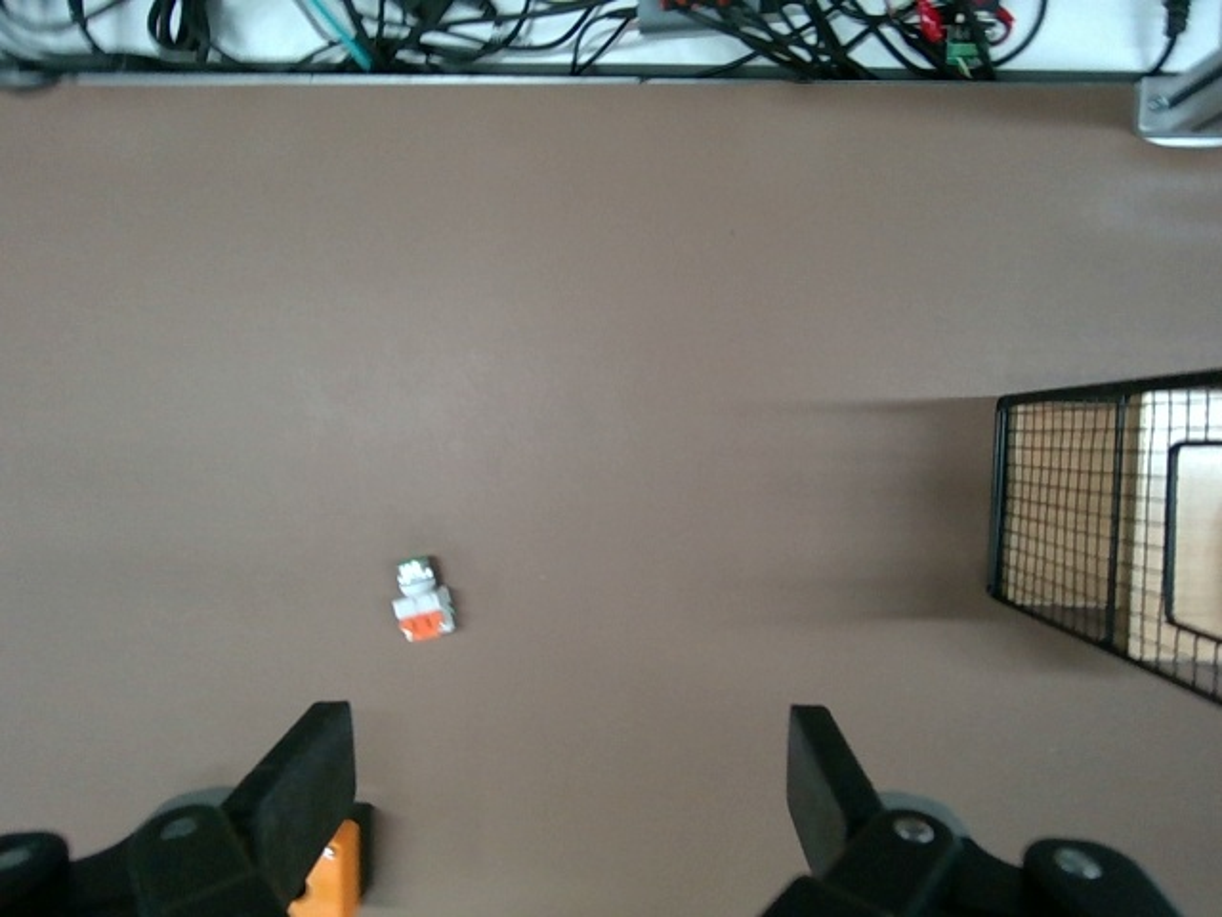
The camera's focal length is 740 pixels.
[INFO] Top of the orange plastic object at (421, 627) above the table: 27 millimeters
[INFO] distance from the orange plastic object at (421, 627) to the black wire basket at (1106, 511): 480 millimeters
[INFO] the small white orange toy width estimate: 45 millimeters
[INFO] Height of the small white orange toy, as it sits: 28 millimeters
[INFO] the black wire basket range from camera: 438 millimeters
